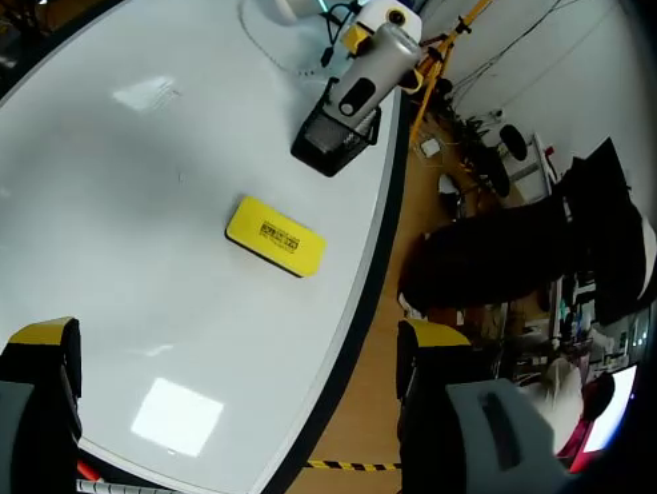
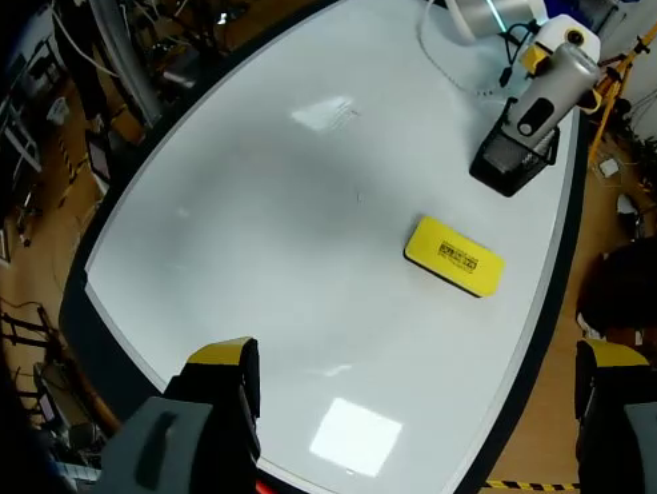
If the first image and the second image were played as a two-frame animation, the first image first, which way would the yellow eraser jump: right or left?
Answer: right
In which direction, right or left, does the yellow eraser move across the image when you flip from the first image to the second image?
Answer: right
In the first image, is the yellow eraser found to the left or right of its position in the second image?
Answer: left
